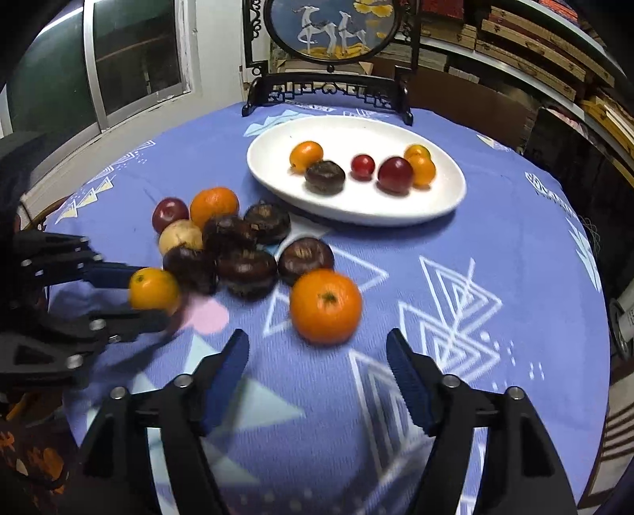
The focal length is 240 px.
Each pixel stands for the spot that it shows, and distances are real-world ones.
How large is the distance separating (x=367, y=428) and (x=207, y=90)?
1.59 metres

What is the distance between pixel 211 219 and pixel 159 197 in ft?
0.52

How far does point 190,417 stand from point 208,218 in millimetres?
144

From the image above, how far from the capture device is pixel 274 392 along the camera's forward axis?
12.7cm

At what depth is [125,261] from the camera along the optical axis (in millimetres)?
185

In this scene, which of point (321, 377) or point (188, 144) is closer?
point (321, 377)

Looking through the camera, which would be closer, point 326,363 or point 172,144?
point 326,363

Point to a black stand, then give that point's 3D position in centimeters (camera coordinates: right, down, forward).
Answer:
[329,89], at (2.5, -42.7, 46.4)

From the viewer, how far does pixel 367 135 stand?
0.33 meters

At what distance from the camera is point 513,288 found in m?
0.17

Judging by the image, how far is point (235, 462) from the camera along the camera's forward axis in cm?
9.6

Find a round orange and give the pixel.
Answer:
(325, 305)

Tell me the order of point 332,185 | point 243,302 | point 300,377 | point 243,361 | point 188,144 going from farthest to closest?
1. point 188,144
2. point 332,185
3. point 243,302
4. point 300,377
5. point 243,361

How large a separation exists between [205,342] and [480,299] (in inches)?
8.32

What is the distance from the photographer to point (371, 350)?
0.476 feet

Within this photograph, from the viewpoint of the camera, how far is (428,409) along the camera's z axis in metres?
0.07

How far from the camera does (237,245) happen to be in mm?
166

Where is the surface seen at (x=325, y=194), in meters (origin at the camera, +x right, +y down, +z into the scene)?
(0.006, -0.075, 0.236)

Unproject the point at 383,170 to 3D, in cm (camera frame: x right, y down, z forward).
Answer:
(6.6, -10.2, 22.9)
